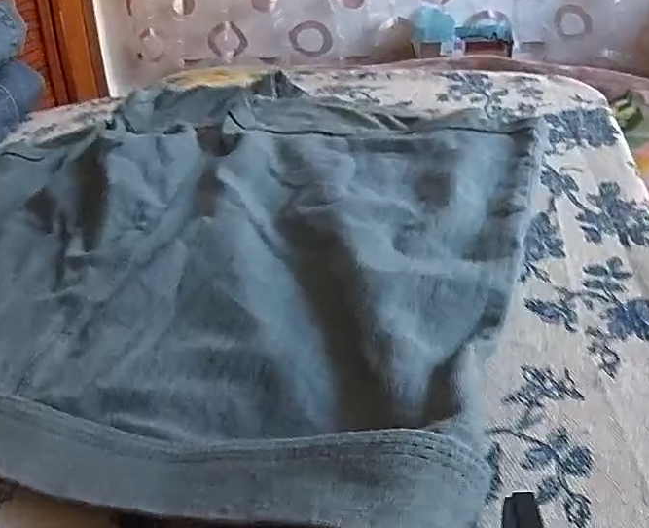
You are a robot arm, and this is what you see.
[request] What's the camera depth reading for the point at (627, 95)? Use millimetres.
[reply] 1224
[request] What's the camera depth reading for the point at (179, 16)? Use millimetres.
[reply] 2152
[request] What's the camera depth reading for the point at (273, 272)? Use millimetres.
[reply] 238
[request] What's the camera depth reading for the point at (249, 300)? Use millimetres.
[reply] 219
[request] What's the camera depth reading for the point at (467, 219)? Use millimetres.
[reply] 264
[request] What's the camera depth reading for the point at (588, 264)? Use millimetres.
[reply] 243
